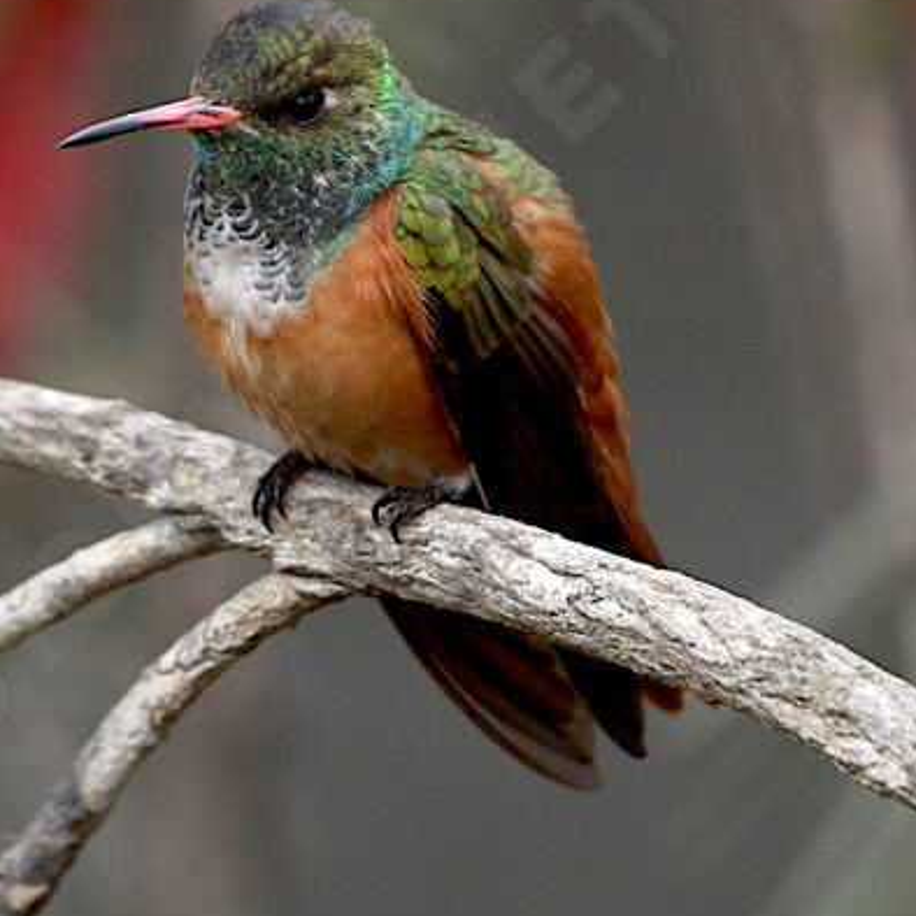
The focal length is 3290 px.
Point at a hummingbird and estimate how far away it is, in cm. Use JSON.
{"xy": [410, 340], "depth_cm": 31.2}
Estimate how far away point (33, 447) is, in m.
0.289
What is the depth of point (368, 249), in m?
0.315
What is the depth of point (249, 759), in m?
0.412
